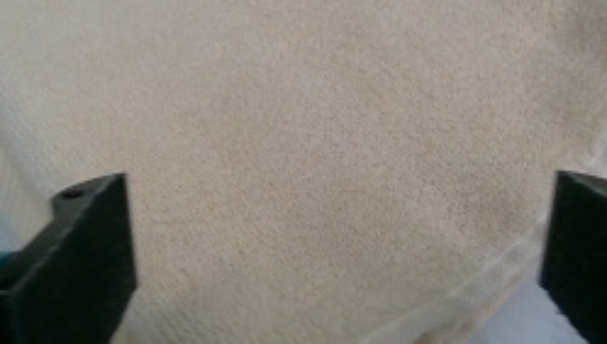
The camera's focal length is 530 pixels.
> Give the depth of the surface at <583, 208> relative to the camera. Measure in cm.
9.0 cm
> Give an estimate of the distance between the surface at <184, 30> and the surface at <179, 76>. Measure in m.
0.019 m
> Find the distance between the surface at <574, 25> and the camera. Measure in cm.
15.5 cm
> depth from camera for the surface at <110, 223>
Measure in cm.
8.8 cm
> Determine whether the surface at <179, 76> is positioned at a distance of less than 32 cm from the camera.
Yes
